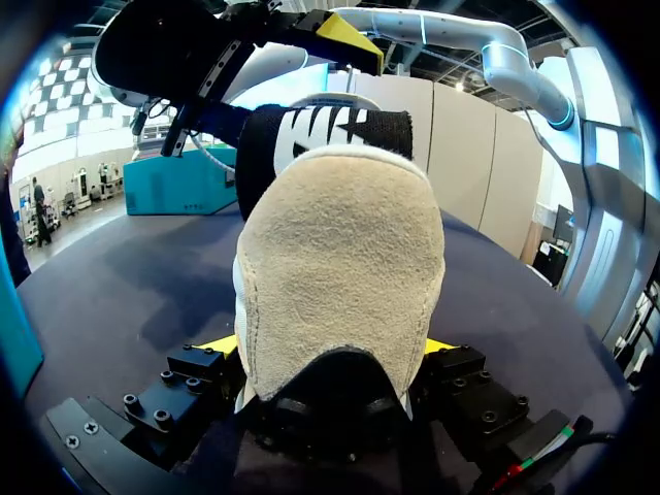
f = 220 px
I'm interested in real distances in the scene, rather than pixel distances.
What's the distance between point (x=219, y=219) and point (x=193, y=219)?
Answer: About 6.3 centimeters.
In this picture, how far from the camera is point (x=376, y=296)?
Answer: About 6.2 centimeters.
Check: point (x=219, y=219) nearer than 50 centimeters to camera? (Y/N)
Answer: Y.
